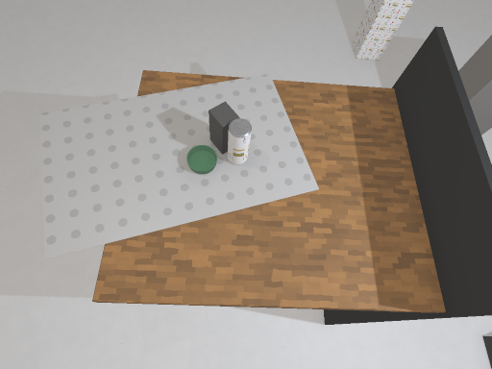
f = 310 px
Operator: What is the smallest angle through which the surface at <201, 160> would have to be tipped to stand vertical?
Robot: 90 degrees.
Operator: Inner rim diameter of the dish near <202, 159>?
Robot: 7.4 centimetres.
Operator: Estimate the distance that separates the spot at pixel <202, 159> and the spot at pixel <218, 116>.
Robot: 13.8 centimetres.
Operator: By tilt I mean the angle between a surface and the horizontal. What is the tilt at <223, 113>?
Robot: 0 degrees.
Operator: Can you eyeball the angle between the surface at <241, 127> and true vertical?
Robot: 90 degrees.
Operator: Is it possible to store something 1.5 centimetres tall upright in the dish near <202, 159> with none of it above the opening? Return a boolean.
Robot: True
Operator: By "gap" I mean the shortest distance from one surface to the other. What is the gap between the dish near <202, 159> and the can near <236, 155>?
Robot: 2.8 centimetres.
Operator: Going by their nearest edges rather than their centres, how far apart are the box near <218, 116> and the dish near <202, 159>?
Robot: 1.7 centimetres.
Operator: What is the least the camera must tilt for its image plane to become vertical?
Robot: 64 degrees.
